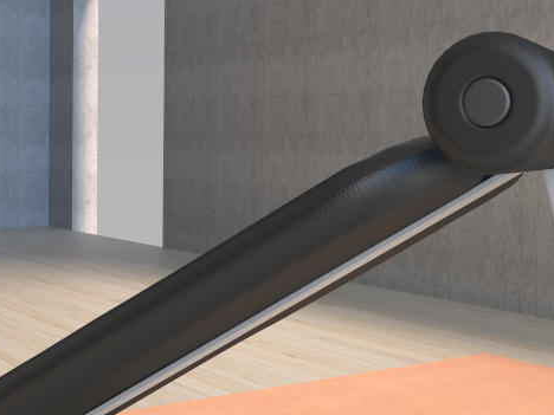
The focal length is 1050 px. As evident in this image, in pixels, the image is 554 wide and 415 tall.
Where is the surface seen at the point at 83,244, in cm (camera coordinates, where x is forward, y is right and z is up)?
(688, -123, -23)

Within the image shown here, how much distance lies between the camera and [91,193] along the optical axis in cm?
798

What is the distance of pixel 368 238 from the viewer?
2.48ft

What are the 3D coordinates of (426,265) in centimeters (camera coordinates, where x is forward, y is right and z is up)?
(461, 66, -26)

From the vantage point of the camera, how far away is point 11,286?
194 inches

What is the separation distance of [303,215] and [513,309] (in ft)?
12.0

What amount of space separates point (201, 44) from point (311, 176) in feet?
4.47

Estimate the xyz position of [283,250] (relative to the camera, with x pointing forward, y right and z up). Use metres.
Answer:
(0.69, 0.00, -0.03)

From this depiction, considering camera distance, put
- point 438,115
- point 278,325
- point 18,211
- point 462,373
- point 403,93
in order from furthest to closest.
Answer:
point 18,211
point 403,93
point 278,325
point 462,373
point 438,115

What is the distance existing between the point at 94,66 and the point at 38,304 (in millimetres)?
3815

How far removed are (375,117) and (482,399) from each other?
2303 mm

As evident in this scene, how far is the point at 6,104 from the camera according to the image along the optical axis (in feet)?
26.4

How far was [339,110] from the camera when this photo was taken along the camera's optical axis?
5.12 meters

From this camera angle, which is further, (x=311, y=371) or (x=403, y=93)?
(x=403, y=93)

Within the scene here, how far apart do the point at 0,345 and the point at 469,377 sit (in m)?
1.54

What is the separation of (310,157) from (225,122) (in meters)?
0.87

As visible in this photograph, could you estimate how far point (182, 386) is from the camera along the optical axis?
117 inches

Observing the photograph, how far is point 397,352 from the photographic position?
3397 millimetres

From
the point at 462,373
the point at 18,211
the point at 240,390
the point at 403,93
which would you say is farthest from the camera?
the point at 18,211

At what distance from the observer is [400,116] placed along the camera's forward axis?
473 centimetres

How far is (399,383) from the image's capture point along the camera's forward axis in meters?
2.96

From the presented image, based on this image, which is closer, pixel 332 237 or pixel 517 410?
pixel 332 237

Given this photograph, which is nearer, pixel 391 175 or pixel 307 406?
pixel 391 175
